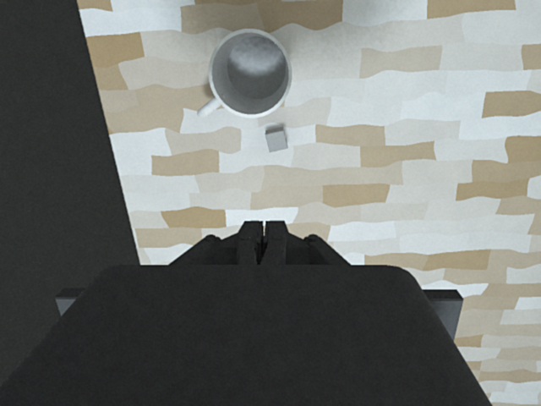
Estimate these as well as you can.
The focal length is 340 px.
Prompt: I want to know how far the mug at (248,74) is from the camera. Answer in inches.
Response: around 16.1 in

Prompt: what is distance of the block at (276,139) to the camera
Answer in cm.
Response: around 42.0 cm

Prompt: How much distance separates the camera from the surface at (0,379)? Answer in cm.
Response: around 194.2 cm

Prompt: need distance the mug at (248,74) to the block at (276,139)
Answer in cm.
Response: around 8.2 cm

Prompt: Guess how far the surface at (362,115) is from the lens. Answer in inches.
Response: around 16.9 in

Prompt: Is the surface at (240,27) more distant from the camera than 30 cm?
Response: yep

